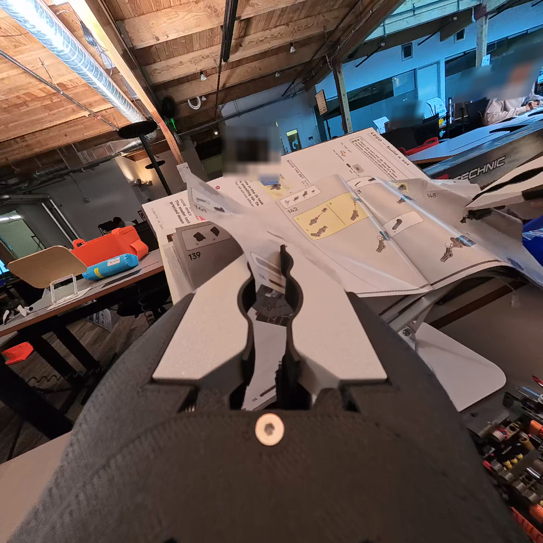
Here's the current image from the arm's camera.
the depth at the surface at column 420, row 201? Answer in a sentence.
It's roughly 350 millimeters from the lens.
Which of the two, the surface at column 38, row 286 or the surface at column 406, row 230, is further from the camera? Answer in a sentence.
I'd go with the surface at column 38, row 286.
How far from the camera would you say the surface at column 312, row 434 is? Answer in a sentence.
The camera is 48 millimeters from the surface at column 312, row 434.
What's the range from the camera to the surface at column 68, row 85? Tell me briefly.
Roughly 3819 millimeters from the viewpoint.
